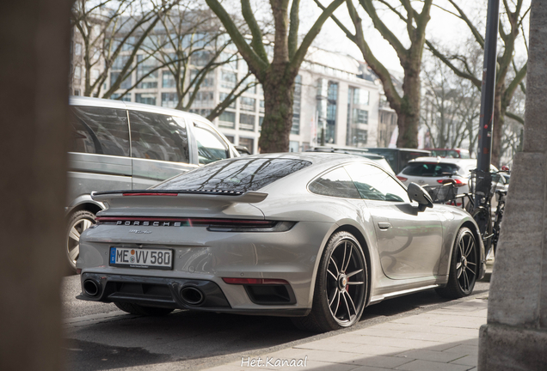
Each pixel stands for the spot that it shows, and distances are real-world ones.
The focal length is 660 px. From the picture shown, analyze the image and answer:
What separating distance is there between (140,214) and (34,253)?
3.75 m

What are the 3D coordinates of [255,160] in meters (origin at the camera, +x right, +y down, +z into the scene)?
(-0.15, -0.21, 5.48)

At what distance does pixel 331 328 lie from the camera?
471 centimetres

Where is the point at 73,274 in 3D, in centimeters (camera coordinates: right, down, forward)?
(-238, 106, 790)

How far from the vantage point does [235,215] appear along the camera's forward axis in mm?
4301

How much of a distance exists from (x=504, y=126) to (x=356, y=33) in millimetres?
53275

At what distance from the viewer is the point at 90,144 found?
302 inches

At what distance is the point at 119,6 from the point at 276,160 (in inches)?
831

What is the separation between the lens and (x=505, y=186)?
1664 centimetres

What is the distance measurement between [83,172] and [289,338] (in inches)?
155

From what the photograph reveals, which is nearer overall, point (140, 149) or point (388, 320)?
point (388, 320)

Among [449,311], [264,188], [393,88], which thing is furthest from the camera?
[393,88]

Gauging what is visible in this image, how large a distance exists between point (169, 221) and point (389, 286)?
6.51 feet

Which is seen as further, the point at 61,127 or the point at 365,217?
the point at 365,217

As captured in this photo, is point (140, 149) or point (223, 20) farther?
point (223, 20)

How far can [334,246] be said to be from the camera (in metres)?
4.66

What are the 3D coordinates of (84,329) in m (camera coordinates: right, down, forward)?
(-1.38, 1.06, 4.87)

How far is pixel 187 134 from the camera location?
8898mm

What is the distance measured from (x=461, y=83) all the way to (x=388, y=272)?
2050 inches

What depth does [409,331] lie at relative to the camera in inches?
183

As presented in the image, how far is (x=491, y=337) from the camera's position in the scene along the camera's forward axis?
10.6ft

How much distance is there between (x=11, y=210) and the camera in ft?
2.84

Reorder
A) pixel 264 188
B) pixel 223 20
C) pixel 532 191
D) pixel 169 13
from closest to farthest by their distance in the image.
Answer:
pixel 532 191, pixel 264 188, pixel 223 20, pixel 169 13
